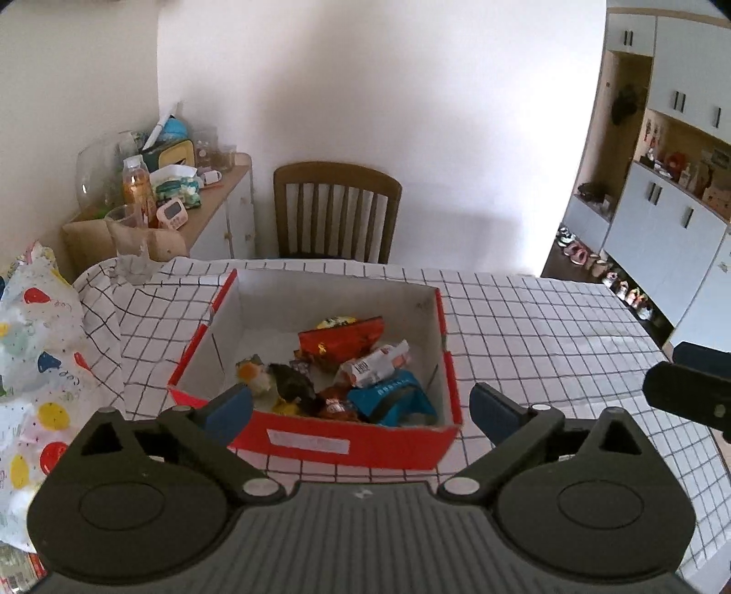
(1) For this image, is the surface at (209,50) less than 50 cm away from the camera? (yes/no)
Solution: no
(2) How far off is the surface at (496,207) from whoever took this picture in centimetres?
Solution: 123.1
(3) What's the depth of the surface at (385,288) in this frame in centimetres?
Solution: 43.9
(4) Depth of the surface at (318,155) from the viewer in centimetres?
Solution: 108.2
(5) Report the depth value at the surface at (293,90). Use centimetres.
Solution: 93.3
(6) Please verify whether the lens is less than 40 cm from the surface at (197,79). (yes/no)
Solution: no
